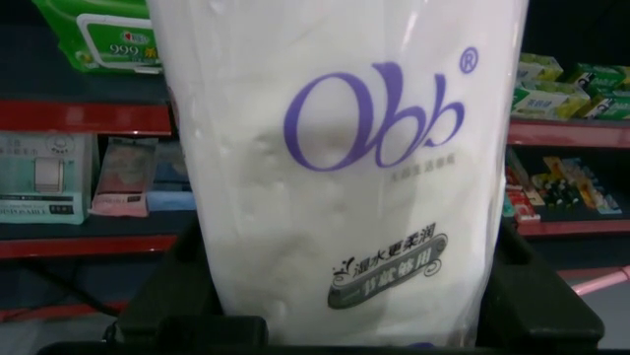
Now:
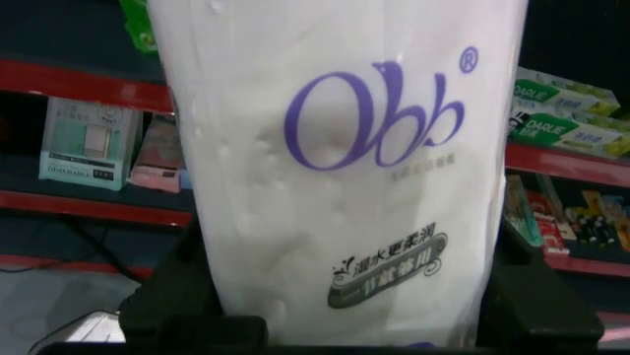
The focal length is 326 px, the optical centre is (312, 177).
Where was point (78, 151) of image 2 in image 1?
[29, 188]
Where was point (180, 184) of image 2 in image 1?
[148, 207]
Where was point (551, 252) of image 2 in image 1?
[524, 220]
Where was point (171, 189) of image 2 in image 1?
[139, 214]
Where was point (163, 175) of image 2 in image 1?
[128, 200]
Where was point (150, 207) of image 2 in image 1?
[118, 236]
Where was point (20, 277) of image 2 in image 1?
out of view
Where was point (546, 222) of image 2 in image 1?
[516, 192]
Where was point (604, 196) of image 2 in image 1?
[564, 160]
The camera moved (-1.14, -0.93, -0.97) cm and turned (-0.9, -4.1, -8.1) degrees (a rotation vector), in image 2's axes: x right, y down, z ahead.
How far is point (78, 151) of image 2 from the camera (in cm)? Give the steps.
Same point in image 1: (29, 188)
Lens distortion: small
With the camera's turn undone = (29, 188) rotated by (0.9, 4.1, 8.1) degrees = (69, 146)
Disparity in x = 69 - 78 = -9 px, too small to triangulate
Estimated depth ~ 73.1 cm
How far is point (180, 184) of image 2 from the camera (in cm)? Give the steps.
Same point in image 1: (148, 207)
Lens distortion: small
With the camera's turn undone = (148, 207) rotated by (0.9, 4.1, 8.1) degrees = (174, 180)
Disparity in x = 174 - 180 = -6 px, too small to triangulate
Estimated depth ~ 77.0 cm
